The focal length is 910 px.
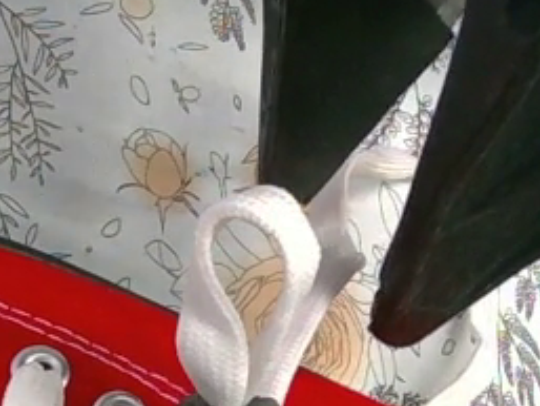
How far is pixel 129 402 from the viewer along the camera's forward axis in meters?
0.153

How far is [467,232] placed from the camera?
0.151 metres

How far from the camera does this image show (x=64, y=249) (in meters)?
0.213

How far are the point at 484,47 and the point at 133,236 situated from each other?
0.393ft

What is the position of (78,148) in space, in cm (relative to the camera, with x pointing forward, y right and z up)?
(22.5, -4.7, 1.3)

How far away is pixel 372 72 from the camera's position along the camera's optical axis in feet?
0.620

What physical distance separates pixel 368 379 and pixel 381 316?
77 mm

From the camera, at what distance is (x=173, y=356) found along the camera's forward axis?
0.166m

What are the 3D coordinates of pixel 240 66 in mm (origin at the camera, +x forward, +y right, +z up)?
(255, -8, 37)

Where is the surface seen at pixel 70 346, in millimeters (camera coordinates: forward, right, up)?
(158, -36, -26)

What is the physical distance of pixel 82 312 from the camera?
16.7 centimetres

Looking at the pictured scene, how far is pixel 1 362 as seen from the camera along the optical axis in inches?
5.97

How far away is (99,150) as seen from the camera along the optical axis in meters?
0.227

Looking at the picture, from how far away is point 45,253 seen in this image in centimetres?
21.1
